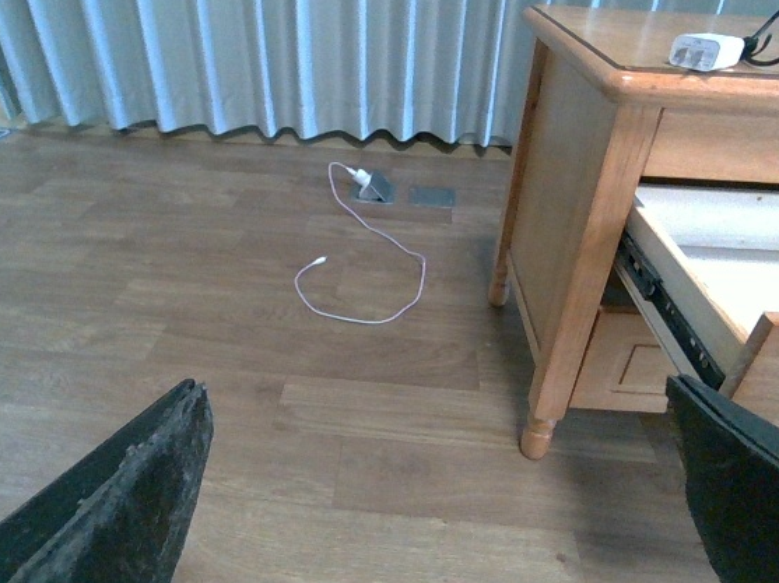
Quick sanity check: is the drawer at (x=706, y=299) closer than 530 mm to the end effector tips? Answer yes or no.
Yes
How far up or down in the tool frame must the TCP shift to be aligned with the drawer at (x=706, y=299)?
Down: 141 mm
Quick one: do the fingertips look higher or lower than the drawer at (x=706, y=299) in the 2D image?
Lower
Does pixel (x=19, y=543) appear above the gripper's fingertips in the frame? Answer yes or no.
No
